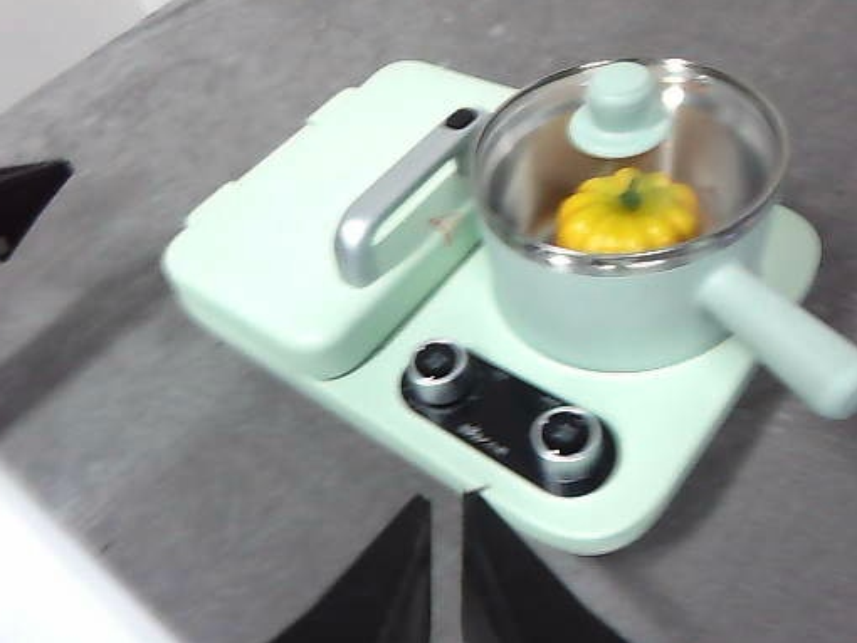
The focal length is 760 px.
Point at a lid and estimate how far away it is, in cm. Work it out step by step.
Position in the image: (632, 125)
Edges: (474, 179), (787, 153)
Span in the image = √((787 - 474)² + (179 - 153)²) = 314 px
Actual span ≈ 15.5 cm
Distance = focal length × actual span / span in the image = 760 × 15.5 / 314 = 37.5 cm
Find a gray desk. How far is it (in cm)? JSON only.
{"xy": [147, 324], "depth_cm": 58.2}
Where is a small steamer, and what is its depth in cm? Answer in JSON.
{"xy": [632, 297], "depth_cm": 36.6}
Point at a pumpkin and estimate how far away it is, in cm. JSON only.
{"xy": [627, 212], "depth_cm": 41.3}
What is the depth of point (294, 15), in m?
0.844
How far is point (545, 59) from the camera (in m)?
0.706
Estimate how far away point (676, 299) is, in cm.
36.7
